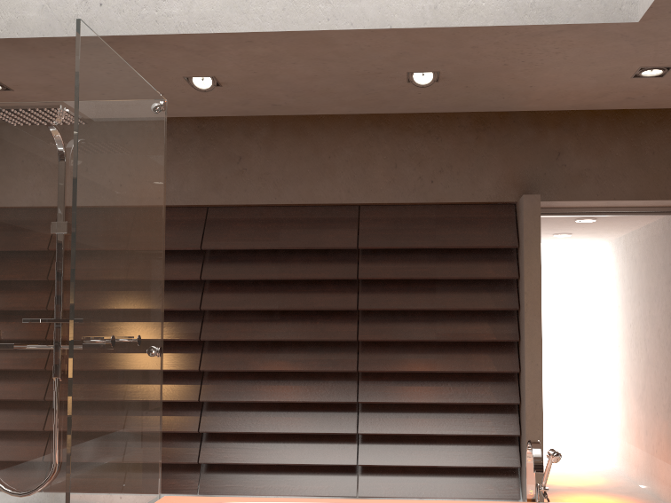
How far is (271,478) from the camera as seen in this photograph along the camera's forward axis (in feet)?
15.8

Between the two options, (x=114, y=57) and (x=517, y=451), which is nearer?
(x=114, y=57)

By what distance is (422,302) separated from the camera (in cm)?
480

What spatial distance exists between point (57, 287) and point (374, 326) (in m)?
2.06

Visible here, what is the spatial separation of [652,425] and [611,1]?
9.22ft

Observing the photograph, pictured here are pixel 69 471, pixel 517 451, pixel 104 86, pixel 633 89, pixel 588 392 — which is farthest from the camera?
pixel 588 392

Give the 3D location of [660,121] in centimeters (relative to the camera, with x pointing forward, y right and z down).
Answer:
(483, 200, -80)

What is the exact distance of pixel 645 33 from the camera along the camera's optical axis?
3448 mm

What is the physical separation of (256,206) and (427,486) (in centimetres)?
206

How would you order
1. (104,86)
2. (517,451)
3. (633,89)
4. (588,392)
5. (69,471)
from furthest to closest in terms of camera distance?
(588,392) → (517,451) → (633,89) → (104,86) → (69,471)

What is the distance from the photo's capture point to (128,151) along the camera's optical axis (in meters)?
3.00

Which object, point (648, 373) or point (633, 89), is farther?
point (648, 373)

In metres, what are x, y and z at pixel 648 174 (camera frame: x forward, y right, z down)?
(4.80, 1.92, -0.47)

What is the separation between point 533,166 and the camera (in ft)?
16.0

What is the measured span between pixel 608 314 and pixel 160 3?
329cm

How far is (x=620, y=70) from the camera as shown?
155 inches

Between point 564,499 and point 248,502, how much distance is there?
8.45 ft

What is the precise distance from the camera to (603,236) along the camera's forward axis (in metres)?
5.07

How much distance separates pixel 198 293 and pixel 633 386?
2.83m

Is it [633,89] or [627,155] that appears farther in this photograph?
[627,155]

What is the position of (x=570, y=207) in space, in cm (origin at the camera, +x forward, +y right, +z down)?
(506, 152, -29)

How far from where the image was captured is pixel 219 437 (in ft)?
16.1

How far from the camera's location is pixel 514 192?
487 cm
